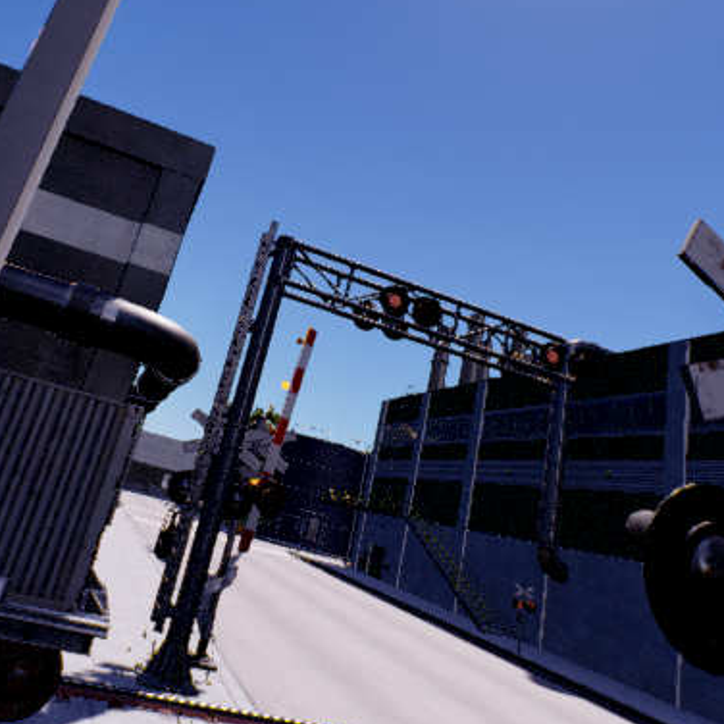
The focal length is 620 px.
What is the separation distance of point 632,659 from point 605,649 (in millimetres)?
1492

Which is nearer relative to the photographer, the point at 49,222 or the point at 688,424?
the point at 49,222

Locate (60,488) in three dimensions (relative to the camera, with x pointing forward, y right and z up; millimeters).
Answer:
(7948, -3957, -1617)

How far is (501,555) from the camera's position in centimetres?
3878

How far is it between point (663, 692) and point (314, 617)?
14.0m

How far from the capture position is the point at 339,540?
75647mm

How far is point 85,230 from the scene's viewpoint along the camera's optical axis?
509 inches

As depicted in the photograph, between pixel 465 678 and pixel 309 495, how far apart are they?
5402 cm

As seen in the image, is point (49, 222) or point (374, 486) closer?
point (49, 222)

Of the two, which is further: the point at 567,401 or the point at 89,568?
the point at 567,401

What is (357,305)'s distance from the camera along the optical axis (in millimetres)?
13564

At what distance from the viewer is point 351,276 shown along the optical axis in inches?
537

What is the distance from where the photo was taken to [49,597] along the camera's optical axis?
25.5ft

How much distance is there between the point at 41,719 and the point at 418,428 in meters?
44.4

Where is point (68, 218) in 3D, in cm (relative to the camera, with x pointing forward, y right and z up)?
(1281, -654, 319)

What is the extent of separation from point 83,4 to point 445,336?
12519mm

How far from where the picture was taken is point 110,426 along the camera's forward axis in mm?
8304

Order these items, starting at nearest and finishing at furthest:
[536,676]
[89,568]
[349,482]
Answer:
[89,568]
[536,676]
[349,482]

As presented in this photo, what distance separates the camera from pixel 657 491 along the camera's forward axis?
3012cm

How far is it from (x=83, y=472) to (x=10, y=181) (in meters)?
6.89

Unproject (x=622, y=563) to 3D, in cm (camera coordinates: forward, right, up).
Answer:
(3090, 1167, -889)

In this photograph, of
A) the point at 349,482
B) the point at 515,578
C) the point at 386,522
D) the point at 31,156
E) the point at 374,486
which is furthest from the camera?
the point at 349,482

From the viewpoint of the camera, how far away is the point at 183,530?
454 inches
